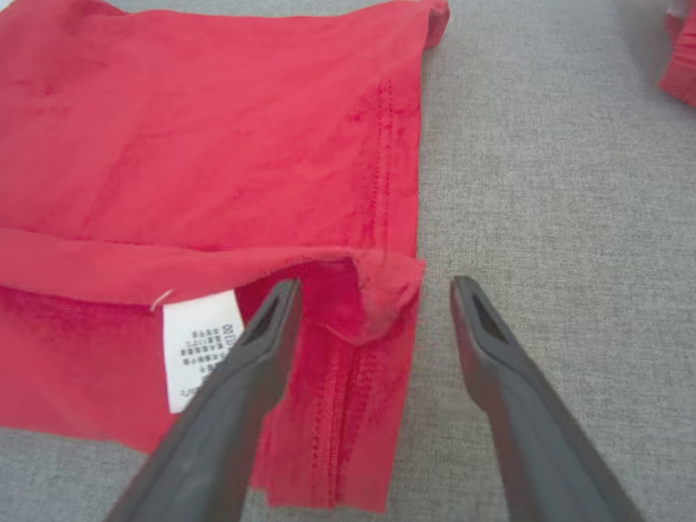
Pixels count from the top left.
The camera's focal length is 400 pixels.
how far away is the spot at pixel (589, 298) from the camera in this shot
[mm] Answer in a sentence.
I'd estimate 136 millimeters.

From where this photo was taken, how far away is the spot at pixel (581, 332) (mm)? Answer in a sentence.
I'd estimate 130 millimeters.

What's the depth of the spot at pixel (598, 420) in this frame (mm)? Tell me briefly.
117 millimeters or so.

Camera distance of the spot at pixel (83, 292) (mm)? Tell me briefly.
143 millimeters from the camera.

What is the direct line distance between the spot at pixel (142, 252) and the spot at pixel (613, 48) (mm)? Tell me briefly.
Best guess: 252 millimeters.

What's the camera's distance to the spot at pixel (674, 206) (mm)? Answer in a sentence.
It's about 150 millimeters away.

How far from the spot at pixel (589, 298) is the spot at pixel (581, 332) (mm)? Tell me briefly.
14 millimeters

